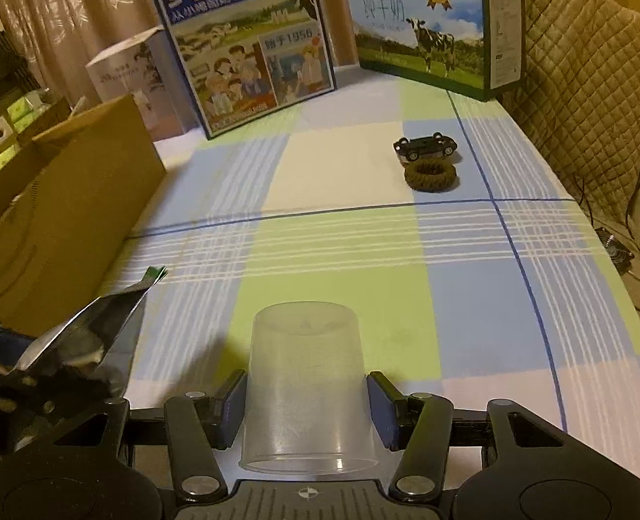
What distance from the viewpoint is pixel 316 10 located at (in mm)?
462

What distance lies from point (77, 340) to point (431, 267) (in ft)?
0.78

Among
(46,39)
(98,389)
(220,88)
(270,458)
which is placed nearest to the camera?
(270,458)

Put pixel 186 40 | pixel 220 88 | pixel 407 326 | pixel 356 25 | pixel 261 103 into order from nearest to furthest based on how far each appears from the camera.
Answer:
pixel 407 326 < pixel 186 40 < pixel 220 88 < pixel 261 103 < pixel 356 25

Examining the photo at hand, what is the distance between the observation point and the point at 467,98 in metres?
0.47

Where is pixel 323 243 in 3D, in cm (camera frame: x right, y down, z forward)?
(0.3, -1.4, 31.4)

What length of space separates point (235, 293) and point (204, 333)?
0.140 feet

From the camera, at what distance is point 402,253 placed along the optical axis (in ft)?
0.95

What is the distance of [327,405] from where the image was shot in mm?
120

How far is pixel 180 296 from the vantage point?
30.0cm

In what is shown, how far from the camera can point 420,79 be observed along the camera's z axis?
0.53 metres

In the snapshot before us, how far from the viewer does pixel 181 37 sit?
0.40m

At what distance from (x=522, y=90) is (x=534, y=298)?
1.732ft

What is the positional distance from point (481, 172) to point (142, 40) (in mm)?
499

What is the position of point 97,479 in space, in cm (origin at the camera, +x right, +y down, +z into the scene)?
(-4.0, 3.9, 4.8)

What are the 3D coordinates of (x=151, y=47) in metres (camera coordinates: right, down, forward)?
(-0.248, -0.328, 0.445)

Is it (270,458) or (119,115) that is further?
(119,115)

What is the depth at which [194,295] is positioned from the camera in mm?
298

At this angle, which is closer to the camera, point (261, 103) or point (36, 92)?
point (261, 103)

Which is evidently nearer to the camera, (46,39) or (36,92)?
(36,92)

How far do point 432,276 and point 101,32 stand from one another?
1.87 meters

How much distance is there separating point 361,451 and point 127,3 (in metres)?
1.84

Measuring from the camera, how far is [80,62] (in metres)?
1.36
